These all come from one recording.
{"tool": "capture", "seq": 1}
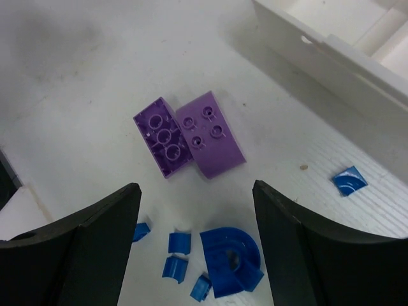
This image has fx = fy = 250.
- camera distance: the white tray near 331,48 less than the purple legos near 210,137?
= yes
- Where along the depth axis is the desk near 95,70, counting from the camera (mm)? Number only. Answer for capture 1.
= 271
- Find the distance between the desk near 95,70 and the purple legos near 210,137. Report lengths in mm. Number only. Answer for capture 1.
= 174
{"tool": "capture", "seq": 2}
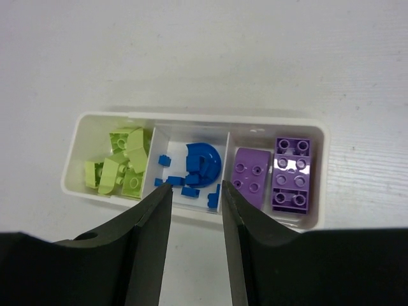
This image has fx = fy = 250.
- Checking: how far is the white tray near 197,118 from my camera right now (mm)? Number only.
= 246
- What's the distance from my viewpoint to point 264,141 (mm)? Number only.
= 258
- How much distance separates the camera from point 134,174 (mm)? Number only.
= 297
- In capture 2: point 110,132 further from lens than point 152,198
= yes
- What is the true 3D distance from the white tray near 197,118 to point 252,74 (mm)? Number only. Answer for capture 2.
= 108
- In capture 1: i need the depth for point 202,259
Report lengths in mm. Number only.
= 200
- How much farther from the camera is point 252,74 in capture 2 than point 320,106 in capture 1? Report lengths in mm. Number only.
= 111
